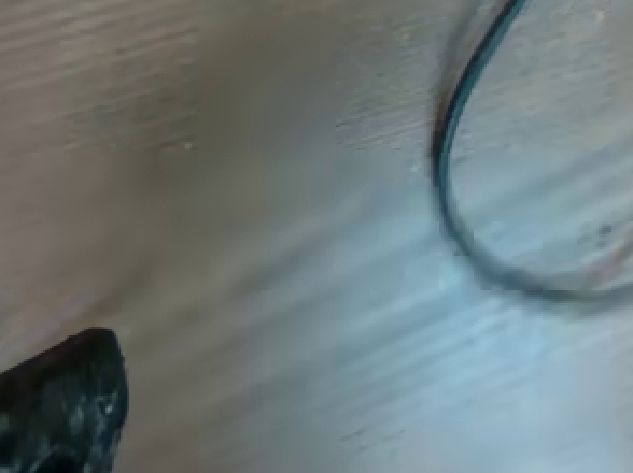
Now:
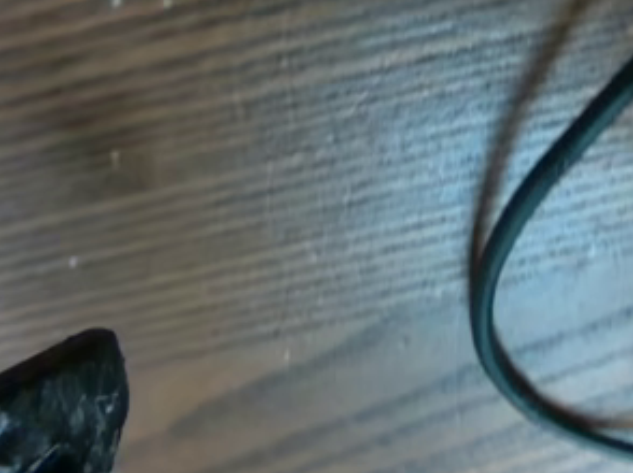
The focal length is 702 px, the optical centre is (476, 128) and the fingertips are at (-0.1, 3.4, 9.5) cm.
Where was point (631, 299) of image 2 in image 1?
[538, 174]
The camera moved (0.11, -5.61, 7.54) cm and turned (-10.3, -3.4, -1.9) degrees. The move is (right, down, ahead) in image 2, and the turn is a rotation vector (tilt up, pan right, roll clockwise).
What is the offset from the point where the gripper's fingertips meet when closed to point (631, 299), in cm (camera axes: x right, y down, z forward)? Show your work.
Same point in image 1: (538, 174)
Lens distortion: small
Without the rotation = (538, 174) rotated by (10.3, 3.4, 1.9) degrees = (581, 50)
Parallax in y = 50 - 299 = -249 px
Pixels from centre = 50 - 128 = -78 px
Depth = (focal length * move down - pixels from centre * move ahead) / parallax = (702 * (-5.61) - (-78) * 7.54) / (-249) = (-3938.22 - (-588.12)) / (-249) = -3350.1 / (-249) = 13.5 cm
Right of the camera = (x - centre x) * depth / focal length = (631 - 476) * 13.5 / 702 = 3.0 cm
Down from the camera = (y - centre y) * depth / focal length = (299 - 128) * 13.5 / 702 = 3.3 cm
Offset = (right, down, depth) - fingertips = (3.0, 3.3, 13.5) - (-0.1, 3.4, 9.5) = (3.1, -0.1, 4.0) cm
Would the fingertips close on that exact spot? no
